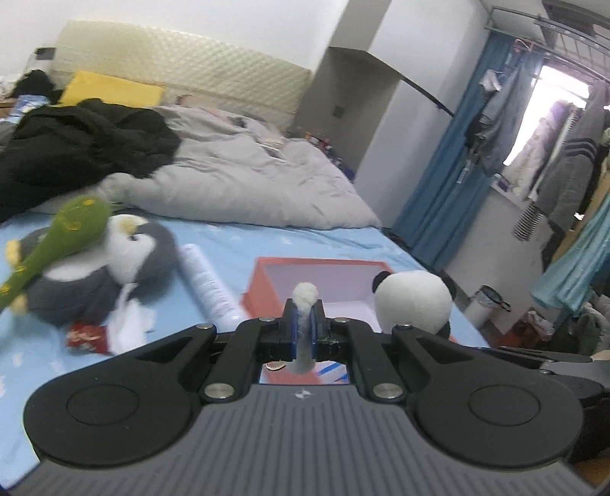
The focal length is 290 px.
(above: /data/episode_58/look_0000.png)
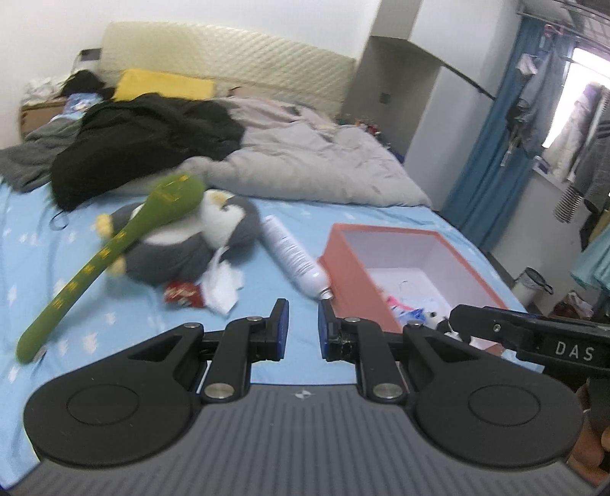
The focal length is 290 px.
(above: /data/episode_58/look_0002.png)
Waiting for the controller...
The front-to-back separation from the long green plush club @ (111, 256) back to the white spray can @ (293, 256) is 0.194 meters.
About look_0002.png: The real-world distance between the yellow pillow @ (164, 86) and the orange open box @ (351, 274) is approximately 1.622 meters.
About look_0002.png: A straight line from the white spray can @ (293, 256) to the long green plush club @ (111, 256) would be 0.334 meters long.
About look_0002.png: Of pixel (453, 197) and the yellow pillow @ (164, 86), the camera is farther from pixel (453, 197).
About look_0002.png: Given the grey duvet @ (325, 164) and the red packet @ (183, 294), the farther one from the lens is the grey duvet.
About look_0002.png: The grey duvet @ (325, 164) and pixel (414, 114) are 1.438 meters apart.
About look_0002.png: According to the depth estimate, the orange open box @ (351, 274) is 0.484 meters from the camera.
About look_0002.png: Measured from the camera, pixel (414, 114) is 1.864 meters away.
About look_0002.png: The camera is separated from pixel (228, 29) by 1.449 meters.
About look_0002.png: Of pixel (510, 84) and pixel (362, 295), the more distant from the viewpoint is pixel (510, 84).
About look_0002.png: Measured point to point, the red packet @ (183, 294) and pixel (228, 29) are 1.804 meters apart.
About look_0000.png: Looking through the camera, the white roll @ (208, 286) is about 0.459 meters away.
